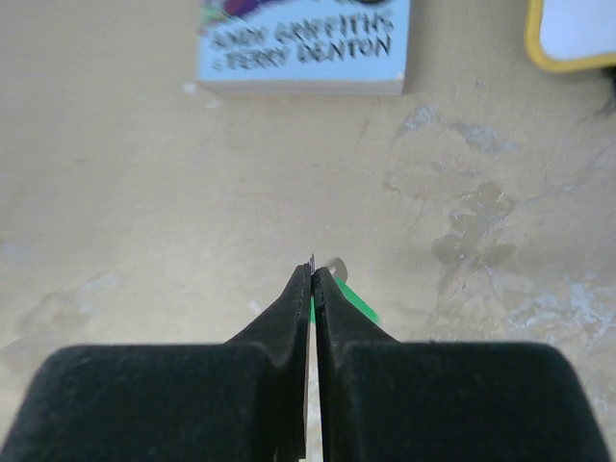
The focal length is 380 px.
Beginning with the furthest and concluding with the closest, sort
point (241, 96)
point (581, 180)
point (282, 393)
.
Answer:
point (241, 96), point (581, 180), point (282, 393)

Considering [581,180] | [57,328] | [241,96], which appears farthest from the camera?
[57,328]

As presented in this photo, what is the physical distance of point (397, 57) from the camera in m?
0.214

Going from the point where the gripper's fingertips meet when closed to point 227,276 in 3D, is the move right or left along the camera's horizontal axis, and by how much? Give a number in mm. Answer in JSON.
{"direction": "left", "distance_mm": 57}

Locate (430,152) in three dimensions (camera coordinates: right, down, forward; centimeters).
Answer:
(7.2, -5.2, 23.4)

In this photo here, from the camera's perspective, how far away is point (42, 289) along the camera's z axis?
277 millimetres

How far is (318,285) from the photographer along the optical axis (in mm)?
120

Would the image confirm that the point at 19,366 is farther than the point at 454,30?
Yes

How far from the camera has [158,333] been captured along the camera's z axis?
26.2 centimetres

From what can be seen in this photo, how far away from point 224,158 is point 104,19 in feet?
0.458

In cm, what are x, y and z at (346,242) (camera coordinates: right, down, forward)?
(2.0, 0.4, 24.2)

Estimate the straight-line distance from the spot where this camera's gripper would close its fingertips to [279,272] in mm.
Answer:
102

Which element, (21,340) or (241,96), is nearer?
(241,96)

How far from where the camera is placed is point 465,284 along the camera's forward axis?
231 millimetres

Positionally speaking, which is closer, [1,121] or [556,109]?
[556,109]

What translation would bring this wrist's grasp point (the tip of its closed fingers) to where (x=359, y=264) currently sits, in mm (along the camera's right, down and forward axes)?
(30, 2, 91)

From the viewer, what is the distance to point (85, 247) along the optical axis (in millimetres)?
272

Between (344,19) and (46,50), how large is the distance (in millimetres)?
224

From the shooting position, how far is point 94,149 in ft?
0.889

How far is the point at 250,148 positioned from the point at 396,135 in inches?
3.75

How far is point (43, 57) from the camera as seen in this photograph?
27.8 cm

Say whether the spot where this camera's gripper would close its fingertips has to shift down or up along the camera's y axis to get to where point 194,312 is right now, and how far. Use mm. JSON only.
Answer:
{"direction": "down", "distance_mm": 36}

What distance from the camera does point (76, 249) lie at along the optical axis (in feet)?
0.895

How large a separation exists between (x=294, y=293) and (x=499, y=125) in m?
0.186

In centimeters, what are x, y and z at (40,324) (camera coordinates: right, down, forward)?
(-20.3, 6.6, 27.7)

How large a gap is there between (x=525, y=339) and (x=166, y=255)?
23.7cm

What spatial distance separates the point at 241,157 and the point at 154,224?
0.078 meters
